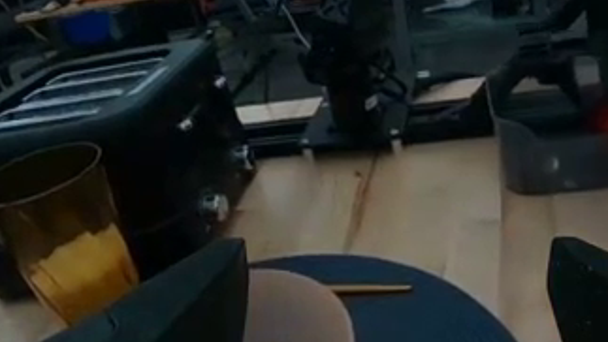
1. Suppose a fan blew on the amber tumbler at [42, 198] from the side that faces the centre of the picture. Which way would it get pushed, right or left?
Left
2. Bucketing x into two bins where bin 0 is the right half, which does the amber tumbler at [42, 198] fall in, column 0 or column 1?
Column 1
